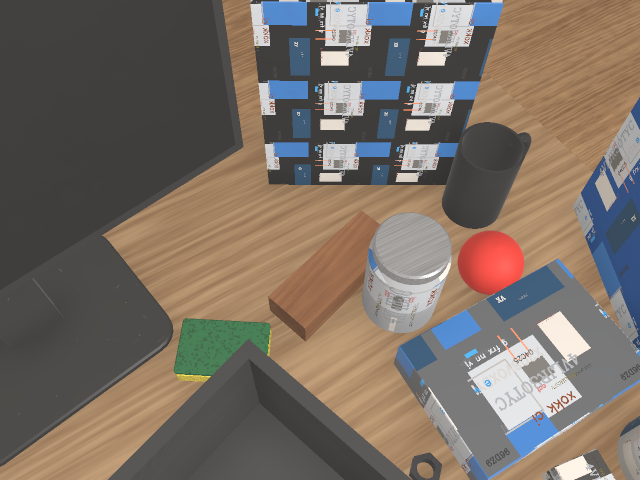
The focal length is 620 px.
camera-to-nut at (428, 460) distance = 56 centimeters
viewer distance to the block at (325, 278) = 64 centimeters
farther object (the mug at (478, 186) | the spot at (518, 92)) = The spot at (518, 92)
